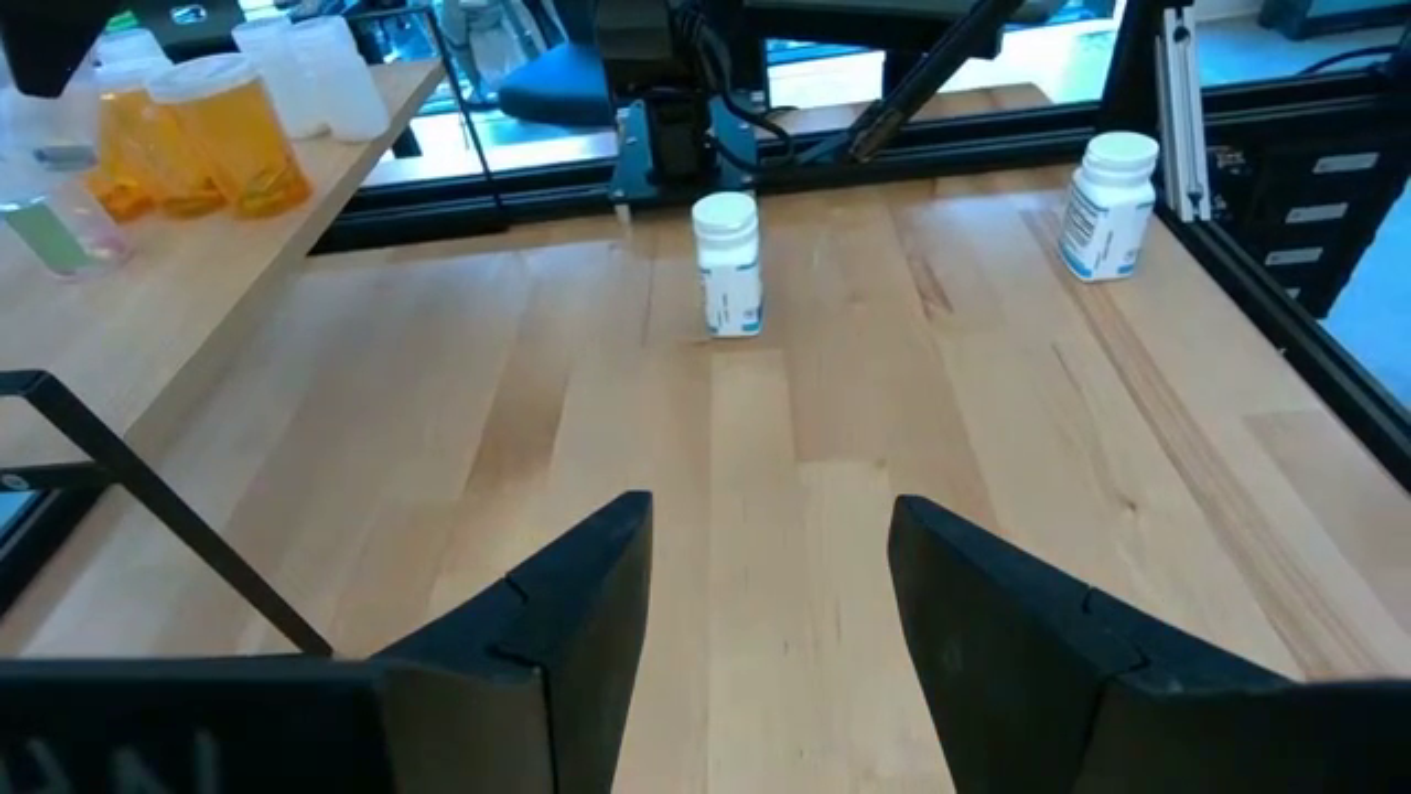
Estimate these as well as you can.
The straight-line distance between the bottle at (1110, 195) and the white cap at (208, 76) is 0.489 meters.
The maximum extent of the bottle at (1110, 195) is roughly 0.090 meters.
